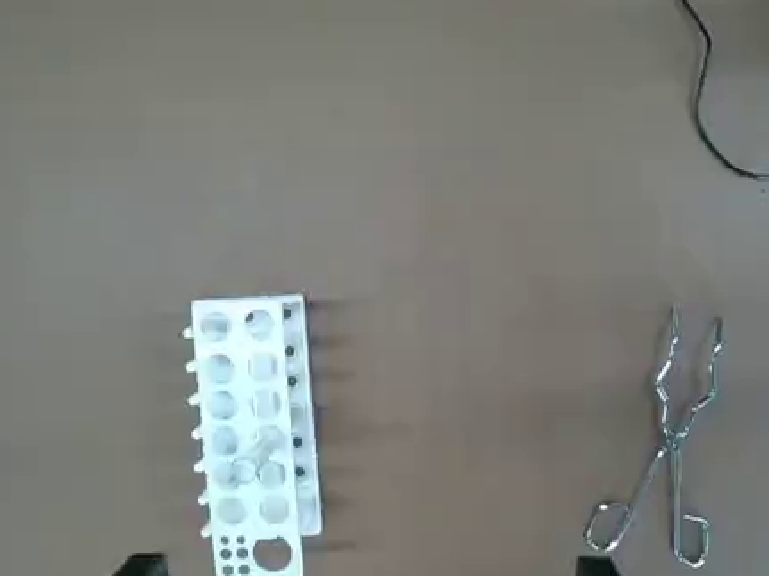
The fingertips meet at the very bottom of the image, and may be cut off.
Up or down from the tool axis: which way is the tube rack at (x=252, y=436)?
Down
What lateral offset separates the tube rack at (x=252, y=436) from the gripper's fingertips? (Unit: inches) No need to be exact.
Left by 5 in
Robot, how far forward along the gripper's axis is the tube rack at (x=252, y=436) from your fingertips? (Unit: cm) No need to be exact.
37 cm
